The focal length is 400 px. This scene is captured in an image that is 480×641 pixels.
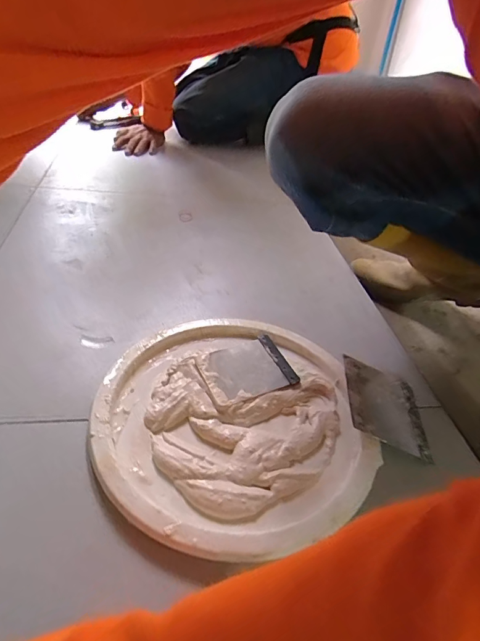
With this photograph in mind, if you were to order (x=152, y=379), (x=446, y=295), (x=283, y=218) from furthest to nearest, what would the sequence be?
(x=283, y=218) > (x=446, y=295) > (x=152, y=379)

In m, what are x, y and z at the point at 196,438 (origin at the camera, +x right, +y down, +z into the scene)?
(-0.045, 0.123, 0.415)

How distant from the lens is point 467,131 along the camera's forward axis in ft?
1.309

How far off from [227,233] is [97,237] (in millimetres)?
245

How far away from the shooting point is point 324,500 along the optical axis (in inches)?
14.46

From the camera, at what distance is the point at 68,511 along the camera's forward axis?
35.7cm

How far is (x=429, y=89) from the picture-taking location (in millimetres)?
398

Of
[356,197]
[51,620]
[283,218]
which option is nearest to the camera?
[51,620]

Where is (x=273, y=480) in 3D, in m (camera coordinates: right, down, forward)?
(0.032, 0.152, 0.379)

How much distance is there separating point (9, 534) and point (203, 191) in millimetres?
759

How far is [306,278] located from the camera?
2.263ft

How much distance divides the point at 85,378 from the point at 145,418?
0.311 feet

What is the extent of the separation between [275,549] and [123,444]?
173 millimetres

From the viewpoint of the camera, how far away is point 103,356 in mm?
493

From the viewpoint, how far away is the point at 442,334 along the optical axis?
0.662m

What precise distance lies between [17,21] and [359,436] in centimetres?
42.7

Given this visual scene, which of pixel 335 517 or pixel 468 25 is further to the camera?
pixel 335 517

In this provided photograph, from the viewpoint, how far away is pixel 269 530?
13.33 inches

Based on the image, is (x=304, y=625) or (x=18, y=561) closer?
(x=304, y=625)

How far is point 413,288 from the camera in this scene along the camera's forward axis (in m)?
0.668

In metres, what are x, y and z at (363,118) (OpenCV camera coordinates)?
(0.121, -0.199, 0.394)

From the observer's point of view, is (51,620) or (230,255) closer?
(51,620)

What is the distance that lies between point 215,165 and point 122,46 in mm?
860
